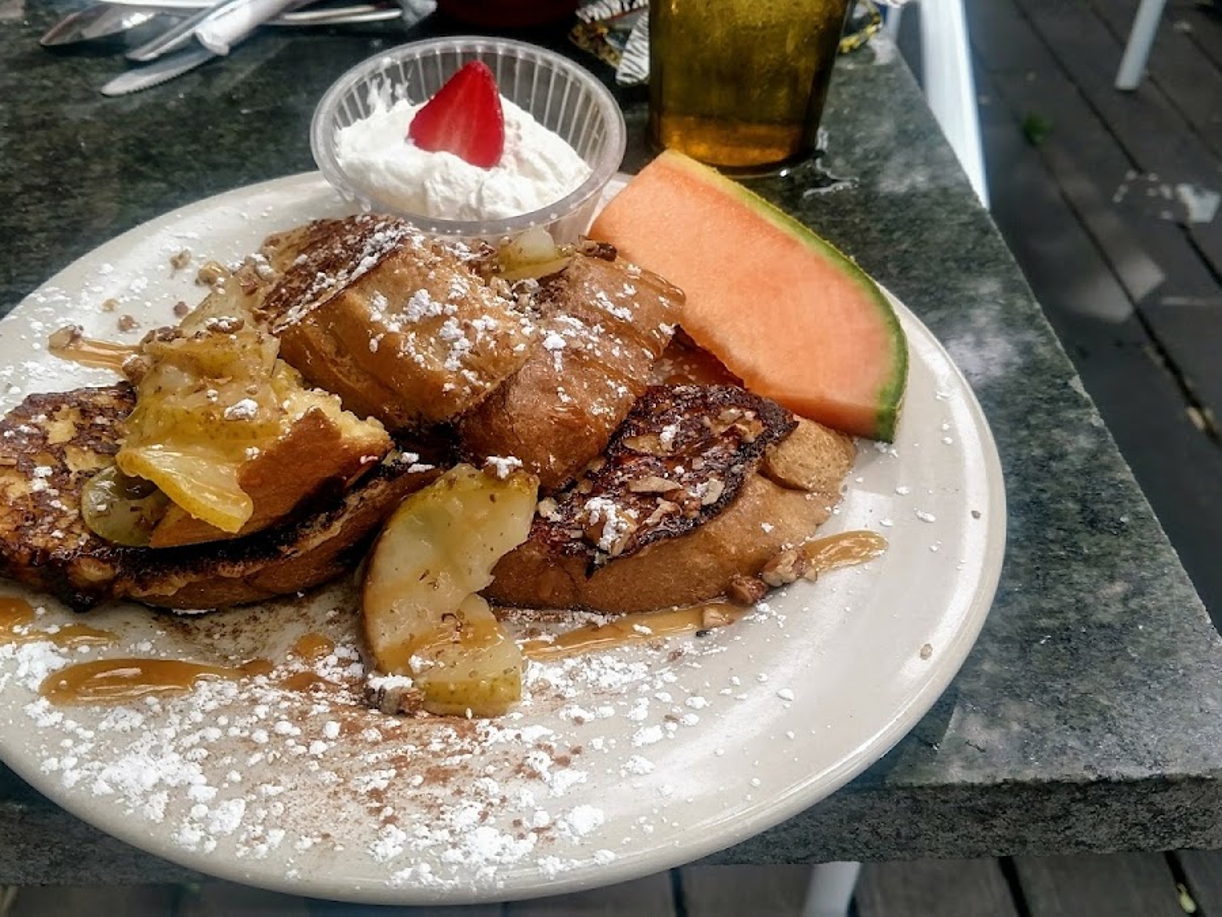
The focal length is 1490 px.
### What distance separates the cooked pear slice at <446, 592> from the camera? (in centimeters) A rough figure will do. Leave out the unit.
35

### What distance separates the knife at <158, 72> from the camera? (in centimeters) A rough figure will do. Leave out the unit.
59

### What distance separates the cantaloupe wedge at <765, 294> from the camera? (in centimeters) A rough figure will do. Leave out the unit.
41

### What distance separates the spot at <90, 554> from the camera? (in centimeters) A rough figure will do. Leave out the unit.
34

### What distance separates the clear plastic cup at <519, 86> from the camera? (in centimeters) A rough figure will do. Leave out the unit.
53

### What distance separates the french toast slice at <95, 569> from the camera? (in centimeters) A rough figure will do. Leave out the unit.
34

### What's farther from the viewpoint: the spot at <1002, 304> or the spot at <327, 745>?
spot at <1002, 304>

### I'd like the distance from the camera to the white ceramic plate at <459, 779>. (in centimeters) A rough figure will do. Leave out the unit.
31

